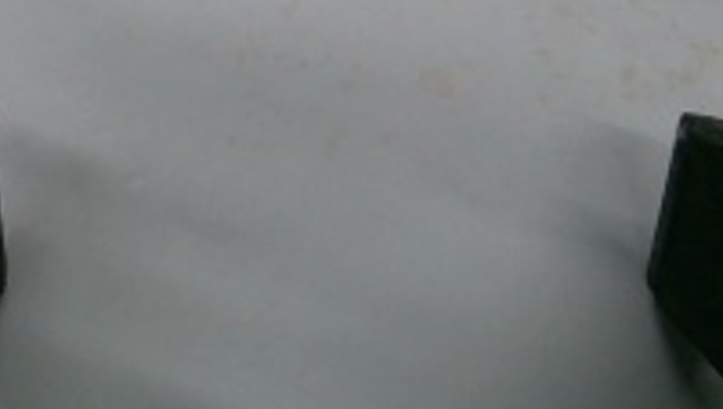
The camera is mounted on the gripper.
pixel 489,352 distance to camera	4 inches
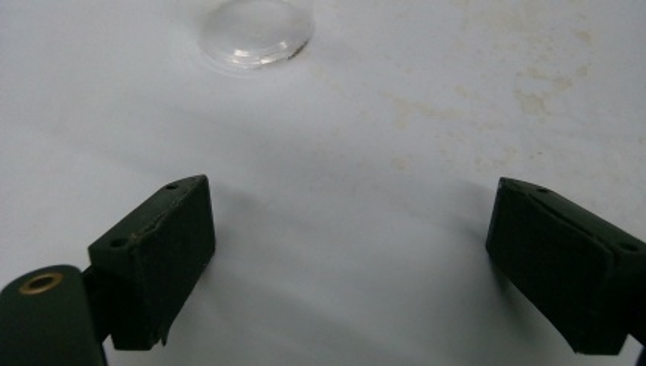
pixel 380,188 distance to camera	4 inches
